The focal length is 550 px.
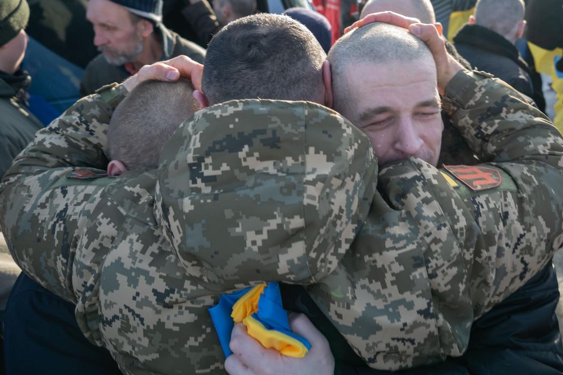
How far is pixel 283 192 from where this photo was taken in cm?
105

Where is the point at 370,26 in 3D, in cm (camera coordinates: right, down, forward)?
(29, -51, 176)

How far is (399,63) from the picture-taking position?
162 cm

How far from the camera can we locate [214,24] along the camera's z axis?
458cm

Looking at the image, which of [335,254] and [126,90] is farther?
[126,90]

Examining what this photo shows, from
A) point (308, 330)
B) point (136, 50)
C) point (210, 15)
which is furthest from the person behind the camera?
point (210, 15)

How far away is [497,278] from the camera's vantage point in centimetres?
128

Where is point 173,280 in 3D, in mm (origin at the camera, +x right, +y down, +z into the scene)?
(-241, 207, 1224)

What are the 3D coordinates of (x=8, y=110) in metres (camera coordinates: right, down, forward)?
(-1.39, -0.39, 2.78)

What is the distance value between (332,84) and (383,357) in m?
0.83

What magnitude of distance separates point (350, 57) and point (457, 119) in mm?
403

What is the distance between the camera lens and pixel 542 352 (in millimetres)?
1437

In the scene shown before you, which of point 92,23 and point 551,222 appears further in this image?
point 92,23

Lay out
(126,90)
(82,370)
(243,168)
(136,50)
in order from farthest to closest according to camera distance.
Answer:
(136,50) > (126,90) > (82,370) > (243,168)

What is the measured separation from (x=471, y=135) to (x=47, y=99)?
124 inches

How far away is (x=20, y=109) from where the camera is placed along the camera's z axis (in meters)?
2.93

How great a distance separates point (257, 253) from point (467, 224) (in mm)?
481

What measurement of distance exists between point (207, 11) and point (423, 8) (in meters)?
2.45

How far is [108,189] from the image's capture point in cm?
139

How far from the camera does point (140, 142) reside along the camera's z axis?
1611 millimetres

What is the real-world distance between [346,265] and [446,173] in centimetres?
38

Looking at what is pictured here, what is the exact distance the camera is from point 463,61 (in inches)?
82.8

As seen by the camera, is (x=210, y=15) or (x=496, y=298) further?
(x=210, y=15)
